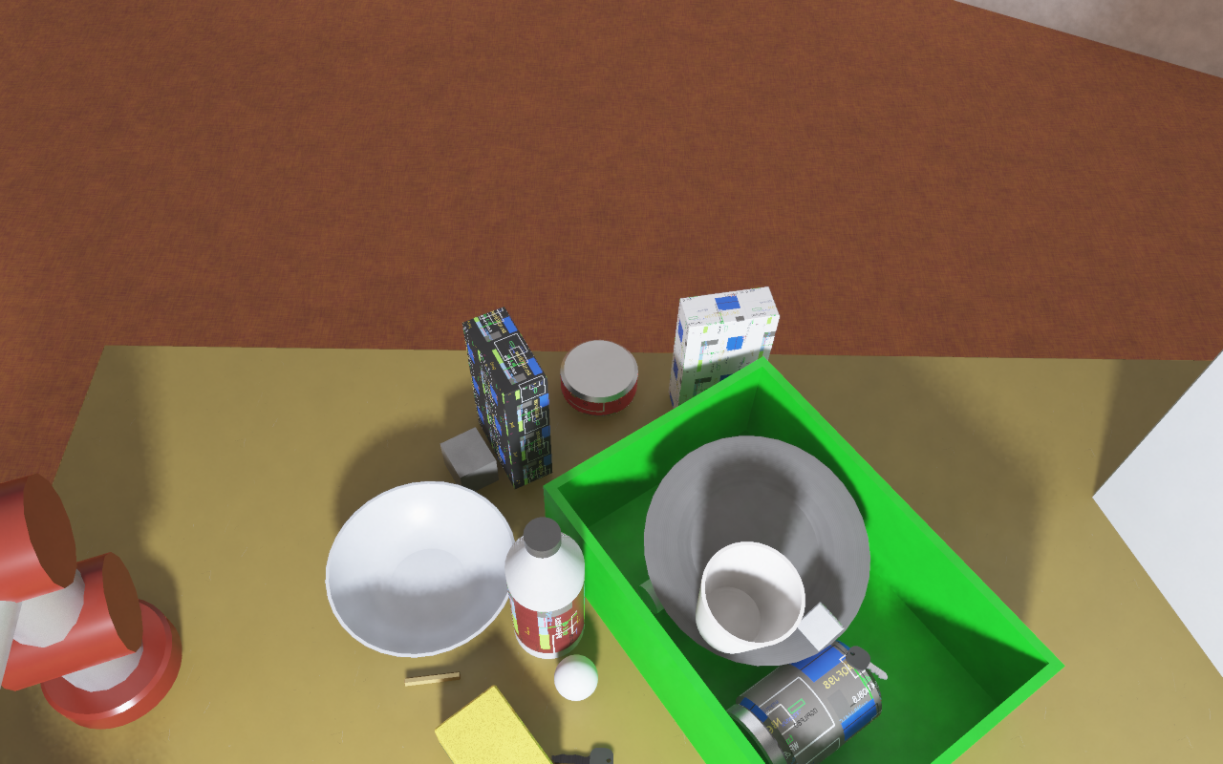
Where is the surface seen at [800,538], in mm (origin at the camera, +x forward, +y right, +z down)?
(883, 172, 142)

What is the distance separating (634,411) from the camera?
106.7 cm

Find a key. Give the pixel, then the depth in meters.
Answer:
(863, 661), 0.821 meters

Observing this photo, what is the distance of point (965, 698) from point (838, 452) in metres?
0.252

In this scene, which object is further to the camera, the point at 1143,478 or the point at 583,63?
the point at 583,63

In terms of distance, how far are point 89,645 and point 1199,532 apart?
0.961m

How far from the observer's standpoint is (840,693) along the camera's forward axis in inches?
31.83

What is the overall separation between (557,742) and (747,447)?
31.5 centimetres

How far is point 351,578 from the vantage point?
921 mm

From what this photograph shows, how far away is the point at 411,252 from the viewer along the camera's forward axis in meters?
2.253

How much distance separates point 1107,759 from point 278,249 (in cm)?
195.2

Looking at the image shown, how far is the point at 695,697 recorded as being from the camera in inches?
30.82

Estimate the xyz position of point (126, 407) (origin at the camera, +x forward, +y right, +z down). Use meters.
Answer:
(1.054, -0.527, 0.028)

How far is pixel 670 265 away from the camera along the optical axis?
2250 millimetres

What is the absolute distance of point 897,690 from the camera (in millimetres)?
892

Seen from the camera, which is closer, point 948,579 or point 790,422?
point 948,579

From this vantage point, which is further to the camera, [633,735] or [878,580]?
[878,580]

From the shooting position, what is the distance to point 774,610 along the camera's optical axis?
819 millimetres

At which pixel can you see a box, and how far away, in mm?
[509, 396], 871 mm
